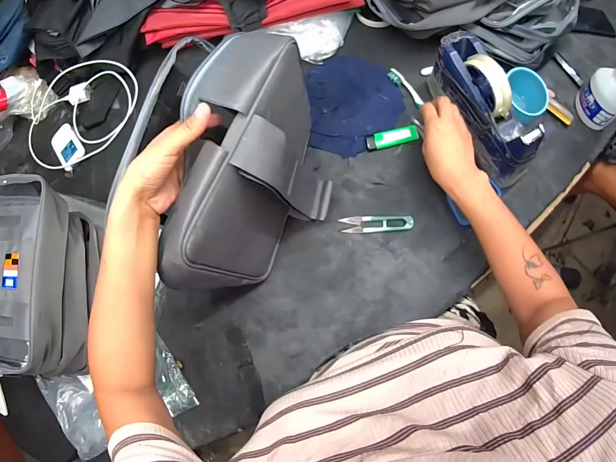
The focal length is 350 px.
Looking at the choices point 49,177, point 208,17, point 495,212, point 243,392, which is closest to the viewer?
point 495,212

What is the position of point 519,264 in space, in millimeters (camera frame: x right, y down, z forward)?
(246, 45, 353)

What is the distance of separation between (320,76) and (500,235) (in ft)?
1.225

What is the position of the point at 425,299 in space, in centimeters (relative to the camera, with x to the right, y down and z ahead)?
(16.0, 9.6, 45.3)

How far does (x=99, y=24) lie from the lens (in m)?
0.487

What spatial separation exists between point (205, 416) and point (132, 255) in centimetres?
31.2

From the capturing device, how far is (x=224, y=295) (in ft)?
1.646

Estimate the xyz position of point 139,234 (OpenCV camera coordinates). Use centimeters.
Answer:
(-15.6, 0.6, 30.0)

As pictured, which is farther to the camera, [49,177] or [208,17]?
[49,177]

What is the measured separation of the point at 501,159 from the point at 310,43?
0.366m

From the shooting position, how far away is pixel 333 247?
1.593ft

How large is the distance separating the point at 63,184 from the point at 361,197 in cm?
57.1

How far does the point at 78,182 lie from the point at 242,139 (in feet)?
1.540

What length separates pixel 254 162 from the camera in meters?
0.310

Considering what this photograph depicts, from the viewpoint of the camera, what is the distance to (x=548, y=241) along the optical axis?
3.839 ft

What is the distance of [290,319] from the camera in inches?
18.86

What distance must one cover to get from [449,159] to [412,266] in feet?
0.516

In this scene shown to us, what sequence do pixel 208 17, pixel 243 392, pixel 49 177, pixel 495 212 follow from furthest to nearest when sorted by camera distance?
1. pixel 49 177
2. pixel 208 17
3. pixel 243 392
4. pixel 495 212

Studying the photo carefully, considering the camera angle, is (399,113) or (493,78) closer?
(493,78)

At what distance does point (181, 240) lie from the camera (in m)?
0.294

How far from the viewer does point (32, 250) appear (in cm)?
33.5

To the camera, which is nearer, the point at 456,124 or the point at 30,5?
the point at 456,124

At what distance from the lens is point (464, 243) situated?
0.458 meters
